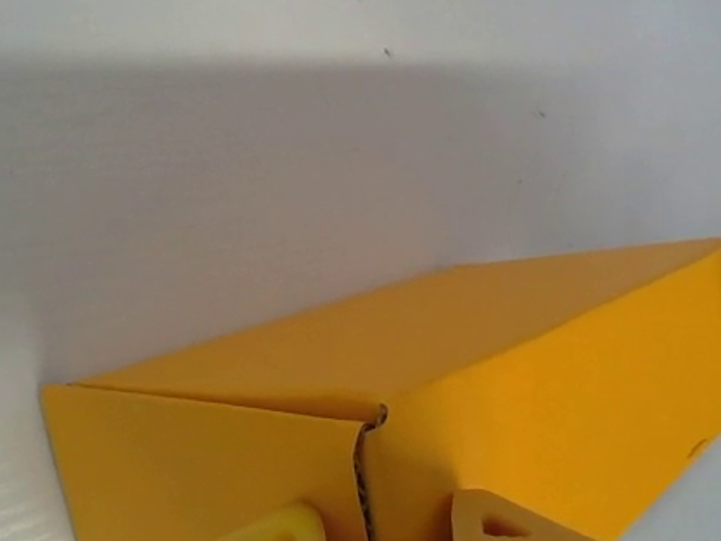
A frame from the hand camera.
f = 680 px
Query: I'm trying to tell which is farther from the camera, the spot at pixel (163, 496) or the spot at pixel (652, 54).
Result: the spot at pixel (652, 54)
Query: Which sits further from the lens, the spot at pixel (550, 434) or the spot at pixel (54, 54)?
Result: the spot at pixel (54, 54)
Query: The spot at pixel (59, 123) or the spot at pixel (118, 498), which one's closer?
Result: the spot at pixel (118, 498)
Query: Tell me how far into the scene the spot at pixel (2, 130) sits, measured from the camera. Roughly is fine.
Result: 150 mm
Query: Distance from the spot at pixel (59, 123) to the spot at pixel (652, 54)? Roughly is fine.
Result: 364 mm
